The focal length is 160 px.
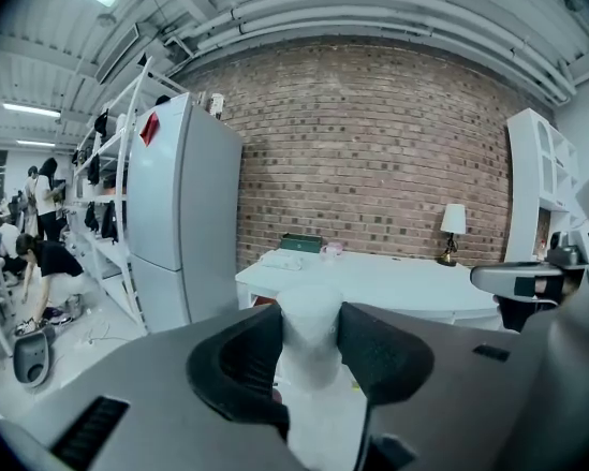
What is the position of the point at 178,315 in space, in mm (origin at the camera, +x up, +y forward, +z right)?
(-458, 774, -657)

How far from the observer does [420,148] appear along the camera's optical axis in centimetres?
83.3

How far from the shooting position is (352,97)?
88.8 centimetres

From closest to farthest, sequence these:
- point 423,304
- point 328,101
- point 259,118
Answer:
1. point 423,304
2. point 328,101
3. point 259,118

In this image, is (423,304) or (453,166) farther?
(453,166)

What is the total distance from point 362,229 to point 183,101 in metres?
1.240

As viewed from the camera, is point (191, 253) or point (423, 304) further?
point (191, 253)

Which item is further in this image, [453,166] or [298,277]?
[453,166]

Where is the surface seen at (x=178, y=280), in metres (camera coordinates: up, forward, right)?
(-0.234, 0.732, -0.593)

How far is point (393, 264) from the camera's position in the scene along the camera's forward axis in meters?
0.831

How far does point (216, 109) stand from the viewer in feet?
2.574

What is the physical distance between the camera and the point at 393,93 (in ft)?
2.633

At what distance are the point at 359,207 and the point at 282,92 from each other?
107.6 cm

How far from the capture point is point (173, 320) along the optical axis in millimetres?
799

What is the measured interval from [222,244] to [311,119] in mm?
1078

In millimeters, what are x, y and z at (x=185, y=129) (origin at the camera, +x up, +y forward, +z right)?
(487, 598, -523)

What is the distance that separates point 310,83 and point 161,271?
1.601 meters

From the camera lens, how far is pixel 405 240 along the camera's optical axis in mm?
964

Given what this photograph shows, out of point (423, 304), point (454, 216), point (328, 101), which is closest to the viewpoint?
point (423, 304)

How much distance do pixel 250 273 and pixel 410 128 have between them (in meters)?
1.335

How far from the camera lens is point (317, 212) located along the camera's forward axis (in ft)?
3.582

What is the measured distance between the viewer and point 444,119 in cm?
72.8

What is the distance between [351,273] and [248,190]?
0.942 m
